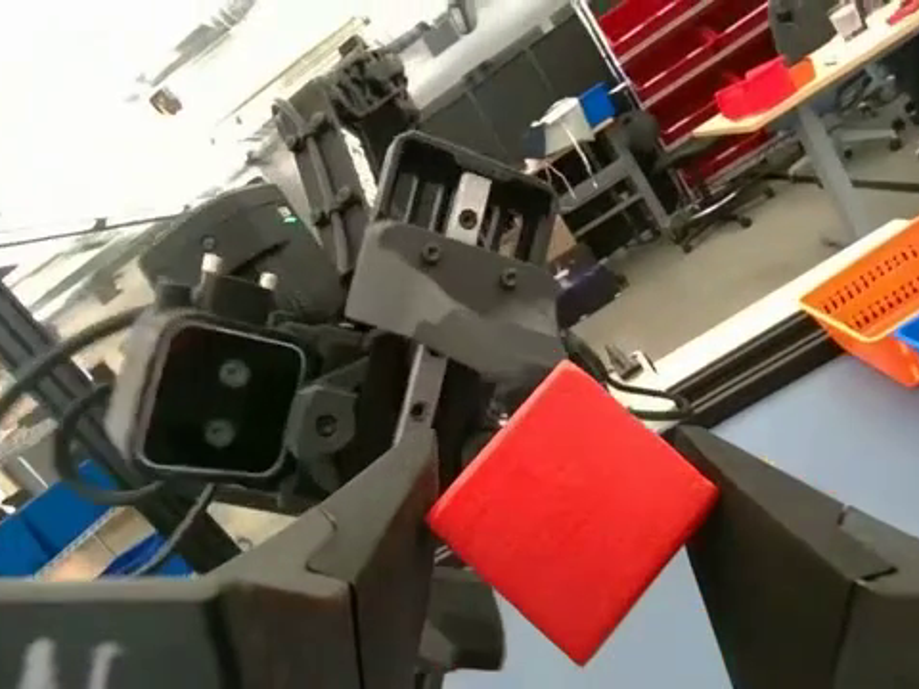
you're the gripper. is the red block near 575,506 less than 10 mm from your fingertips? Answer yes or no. no
